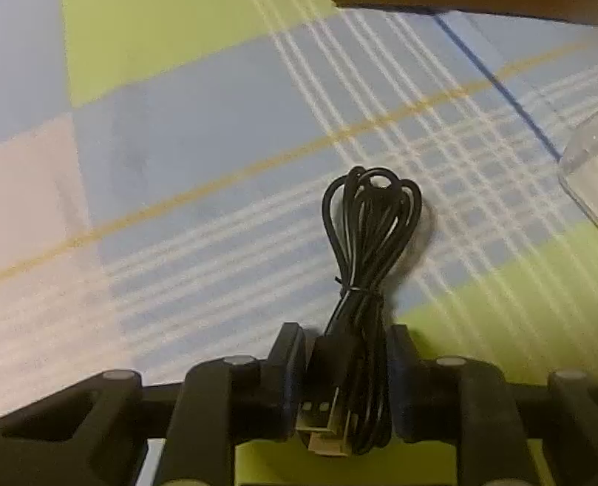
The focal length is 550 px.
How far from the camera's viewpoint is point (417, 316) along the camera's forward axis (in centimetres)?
17.7

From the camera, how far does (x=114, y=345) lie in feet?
0.60

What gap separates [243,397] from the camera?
0.10m

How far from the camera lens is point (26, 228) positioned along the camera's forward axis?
20.7 centimetres

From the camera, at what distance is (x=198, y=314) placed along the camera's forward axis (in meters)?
0.18

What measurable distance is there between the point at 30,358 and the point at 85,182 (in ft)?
0.25

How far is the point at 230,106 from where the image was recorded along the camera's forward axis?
0.23 metres

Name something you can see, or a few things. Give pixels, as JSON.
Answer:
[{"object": "bundled black cable", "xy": [366, 243]}]

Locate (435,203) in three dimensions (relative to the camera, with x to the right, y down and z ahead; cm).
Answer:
(5.0, -1.4, 19.6)

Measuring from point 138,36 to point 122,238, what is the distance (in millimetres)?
113

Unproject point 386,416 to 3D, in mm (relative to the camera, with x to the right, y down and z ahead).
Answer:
(23, 48, 145)

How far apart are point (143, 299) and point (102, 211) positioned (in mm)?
43

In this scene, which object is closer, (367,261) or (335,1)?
(367,261)

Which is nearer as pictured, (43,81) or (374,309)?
(374,309)

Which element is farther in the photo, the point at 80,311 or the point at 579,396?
the point at 80,311

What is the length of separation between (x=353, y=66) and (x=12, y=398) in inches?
7.57

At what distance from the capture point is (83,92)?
0.24 m

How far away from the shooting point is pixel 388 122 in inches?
8.46
